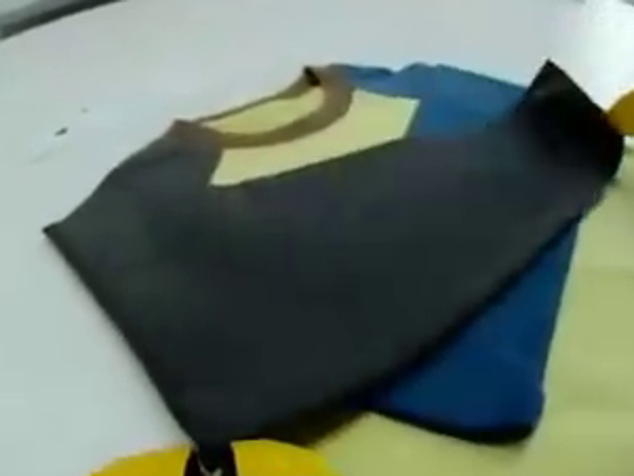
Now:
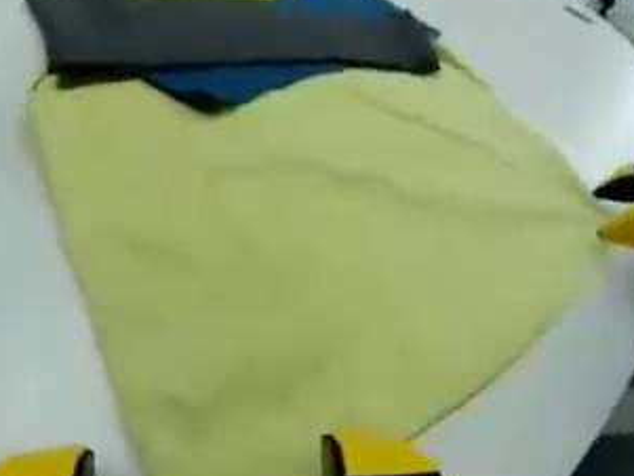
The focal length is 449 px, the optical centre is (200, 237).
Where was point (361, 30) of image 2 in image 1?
[498, 182]
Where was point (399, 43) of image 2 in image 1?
[552, 183]
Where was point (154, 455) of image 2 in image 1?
out of view
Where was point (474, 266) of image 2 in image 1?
out of view
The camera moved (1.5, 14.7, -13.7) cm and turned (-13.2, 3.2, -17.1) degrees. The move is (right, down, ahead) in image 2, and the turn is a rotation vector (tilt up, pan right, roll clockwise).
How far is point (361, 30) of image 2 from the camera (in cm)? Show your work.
Match in image 1: (498, 182)
Lens distortion: too large to triangulate
Depth by eye: about 33.2 cm
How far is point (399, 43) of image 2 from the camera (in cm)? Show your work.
Match in image 1: (552, 183)
Lens distortion: too large to triangulate
Depth by eye: about 32.4 cm
